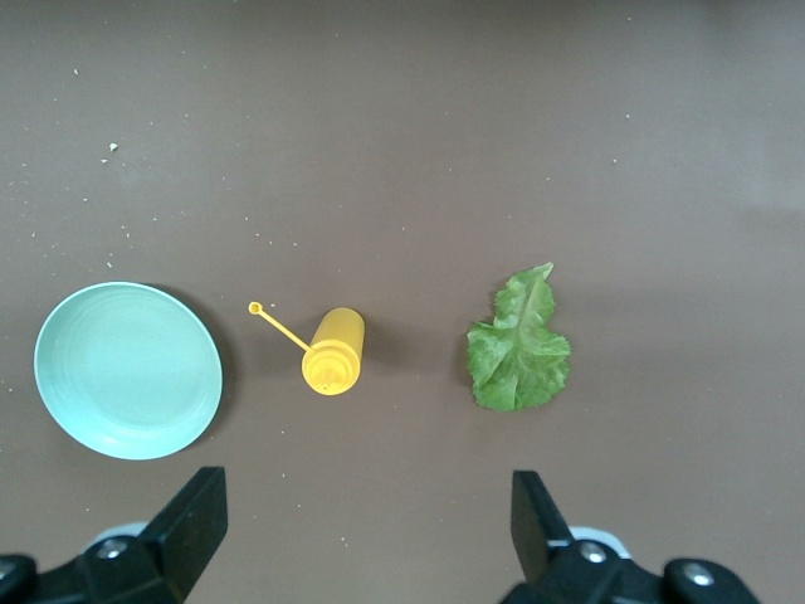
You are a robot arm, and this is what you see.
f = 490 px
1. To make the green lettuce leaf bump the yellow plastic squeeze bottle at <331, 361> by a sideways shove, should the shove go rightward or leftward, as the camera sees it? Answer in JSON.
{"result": "leftward"}
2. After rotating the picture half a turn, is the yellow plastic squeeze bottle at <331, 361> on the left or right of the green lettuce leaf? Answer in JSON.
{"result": "right"}
